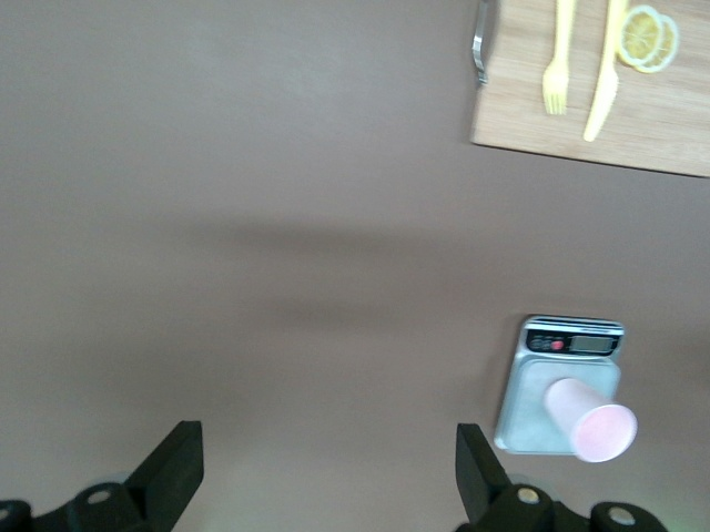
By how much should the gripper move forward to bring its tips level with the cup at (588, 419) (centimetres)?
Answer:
30.7cm
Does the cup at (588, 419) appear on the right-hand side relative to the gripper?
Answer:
yep
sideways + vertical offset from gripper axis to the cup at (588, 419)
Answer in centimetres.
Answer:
26.9cm right, then 13.3cm down
